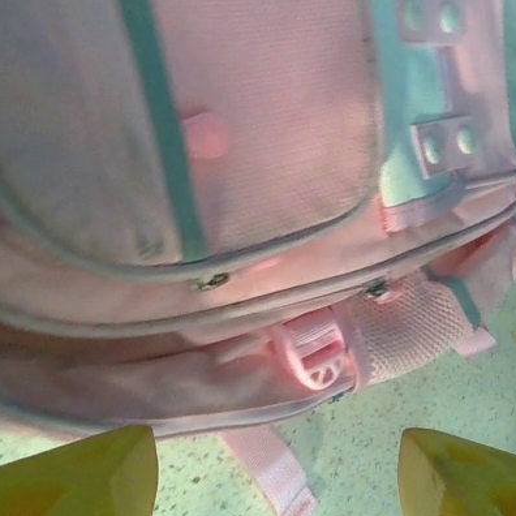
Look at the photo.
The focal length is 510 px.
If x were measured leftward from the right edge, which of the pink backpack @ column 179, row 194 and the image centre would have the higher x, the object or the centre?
The object
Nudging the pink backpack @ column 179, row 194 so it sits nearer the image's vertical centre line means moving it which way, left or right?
Right
